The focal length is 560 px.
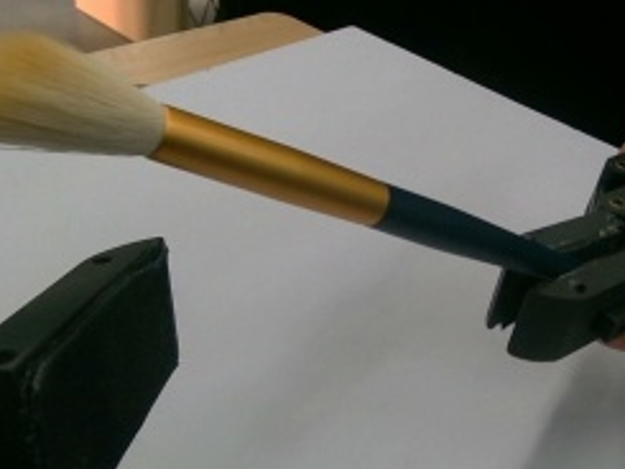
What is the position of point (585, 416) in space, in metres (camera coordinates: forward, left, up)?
(0.242, -0.127, -0.085)

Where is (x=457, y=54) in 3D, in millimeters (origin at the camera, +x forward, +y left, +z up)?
(1164, -311, 383)

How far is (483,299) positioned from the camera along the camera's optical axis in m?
0.29

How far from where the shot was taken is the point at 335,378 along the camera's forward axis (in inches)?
9.55

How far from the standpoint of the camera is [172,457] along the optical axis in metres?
0.21

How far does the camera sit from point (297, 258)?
11.71 inches

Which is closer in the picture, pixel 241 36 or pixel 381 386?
pixel 381 386

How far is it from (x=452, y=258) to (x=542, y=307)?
192 millimetres

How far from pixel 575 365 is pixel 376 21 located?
1149 mm

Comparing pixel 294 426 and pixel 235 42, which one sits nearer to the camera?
pixel 294 426

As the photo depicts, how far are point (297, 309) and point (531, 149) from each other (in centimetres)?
26.2

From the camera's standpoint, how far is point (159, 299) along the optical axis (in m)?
0.09

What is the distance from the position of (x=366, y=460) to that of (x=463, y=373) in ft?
0.22

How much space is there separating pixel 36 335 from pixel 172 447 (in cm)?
15.6

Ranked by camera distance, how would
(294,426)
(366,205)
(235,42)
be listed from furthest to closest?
(235,42) → (294,426) → (366,205)

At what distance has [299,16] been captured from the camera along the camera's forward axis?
1412mm

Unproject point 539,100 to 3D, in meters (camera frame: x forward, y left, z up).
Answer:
(1.078, -0.457, 0.270)

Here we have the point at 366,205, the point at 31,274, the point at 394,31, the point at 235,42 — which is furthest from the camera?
the point at 394,31

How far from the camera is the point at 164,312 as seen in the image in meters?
0.09

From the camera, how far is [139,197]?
0.32 meters

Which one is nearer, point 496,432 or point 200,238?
point 496,432

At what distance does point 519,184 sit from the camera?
0.38 meters

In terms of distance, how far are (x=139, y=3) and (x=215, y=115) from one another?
1.73 meters
